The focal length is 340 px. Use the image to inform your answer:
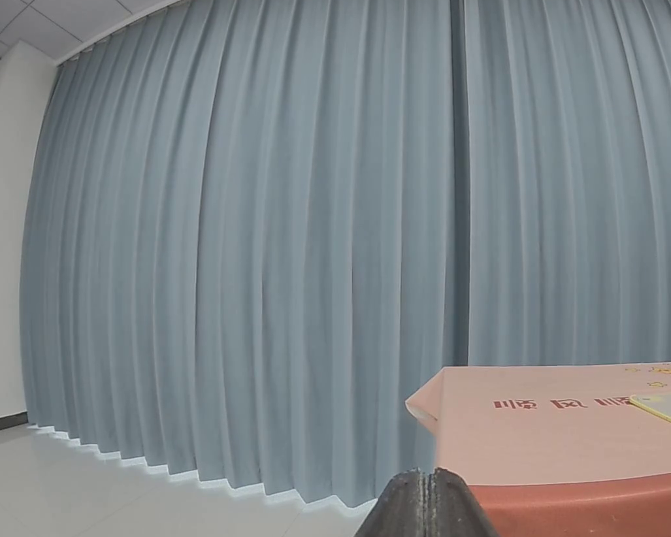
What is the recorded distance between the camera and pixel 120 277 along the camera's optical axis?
5.664ft

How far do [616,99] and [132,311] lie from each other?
2497 millimetres

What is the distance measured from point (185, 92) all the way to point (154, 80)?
31.1 centimetres

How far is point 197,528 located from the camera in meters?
1.10

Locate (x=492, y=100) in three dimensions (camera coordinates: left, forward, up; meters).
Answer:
(-0.633, 1.271, 0.733)

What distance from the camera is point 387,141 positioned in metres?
1.37

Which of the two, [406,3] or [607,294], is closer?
[607,294]

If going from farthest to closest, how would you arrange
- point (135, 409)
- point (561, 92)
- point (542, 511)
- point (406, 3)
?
1. point (135, 409)
2. point (406, 3)
3. point (561, 92)
4. point (542, 511)

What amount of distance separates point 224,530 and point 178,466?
0.56 meters

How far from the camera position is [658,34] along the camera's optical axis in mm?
1010

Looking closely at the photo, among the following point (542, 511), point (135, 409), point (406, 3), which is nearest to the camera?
point (542, 511)

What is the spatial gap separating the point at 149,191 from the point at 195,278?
1.869 ft

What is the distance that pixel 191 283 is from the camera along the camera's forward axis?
1.58m

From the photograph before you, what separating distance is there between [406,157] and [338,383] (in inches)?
37.57

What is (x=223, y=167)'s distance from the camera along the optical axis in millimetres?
1606

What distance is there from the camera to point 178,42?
72.53 inches

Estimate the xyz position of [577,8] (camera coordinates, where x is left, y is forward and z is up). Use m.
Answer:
(-1.107, 1.191, 1.356)

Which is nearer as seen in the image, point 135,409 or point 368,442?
point 368,442

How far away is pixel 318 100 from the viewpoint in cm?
147.4

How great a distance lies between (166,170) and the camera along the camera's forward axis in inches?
66.55

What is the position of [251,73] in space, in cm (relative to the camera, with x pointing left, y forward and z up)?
(45.9, 164.5, 98.7)

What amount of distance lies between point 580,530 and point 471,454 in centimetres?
13.1

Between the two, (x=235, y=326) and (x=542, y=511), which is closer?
(x=542, y=511)
